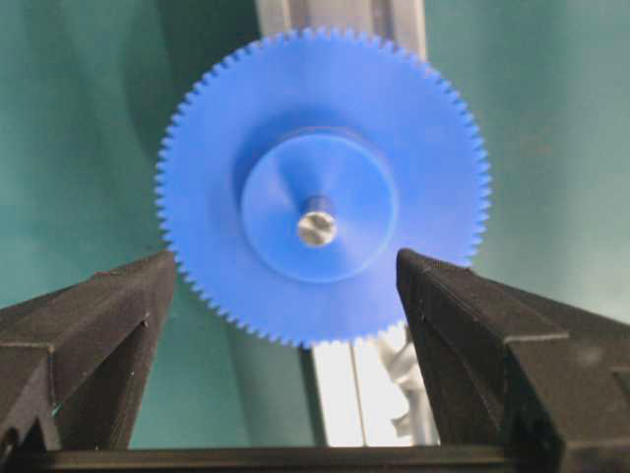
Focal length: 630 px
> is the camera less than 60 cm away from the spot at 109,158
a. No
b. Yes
b
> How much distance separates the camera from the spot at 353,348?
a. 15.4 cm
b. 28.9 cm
b
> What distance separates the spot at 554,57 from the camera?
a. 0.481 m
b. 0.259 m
b
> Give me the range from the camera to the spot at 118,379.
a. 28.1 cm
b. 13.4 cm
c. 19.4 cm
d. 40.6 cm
b
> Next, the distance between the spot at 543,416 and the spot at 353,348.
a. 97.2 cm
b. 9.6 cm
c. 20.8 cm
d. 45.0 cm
c
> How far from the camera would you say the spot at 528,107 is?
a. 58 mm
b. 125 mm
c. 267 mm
c
